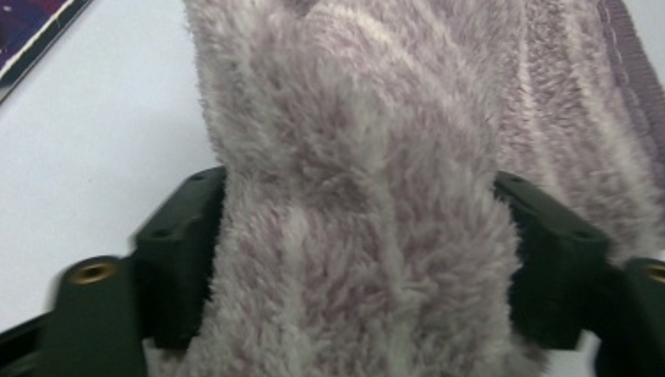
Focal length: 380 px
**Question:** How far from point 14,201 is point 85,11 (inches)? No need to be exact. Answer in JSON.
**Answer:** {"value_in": 4}

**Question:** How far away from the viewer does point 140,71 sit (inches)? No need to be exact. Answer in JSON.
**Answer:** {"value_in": 6}

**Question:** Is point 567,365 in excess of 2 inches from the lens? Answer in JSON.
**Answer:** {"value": true}

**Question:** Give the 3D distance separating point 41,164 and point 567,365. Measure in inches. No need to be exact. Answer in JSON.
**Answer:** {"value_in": 6}

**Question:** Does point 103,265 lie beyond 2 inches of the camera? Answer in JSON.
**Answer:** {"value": true}

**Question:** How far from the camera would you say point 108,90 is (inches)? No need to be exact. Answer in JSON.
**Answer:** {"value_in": 6}

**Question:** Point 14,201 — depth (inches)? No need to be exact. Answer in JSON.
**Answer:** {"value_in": 5}

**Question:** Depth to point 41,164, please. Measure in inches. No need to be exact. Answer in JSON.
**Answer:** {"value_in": 5}

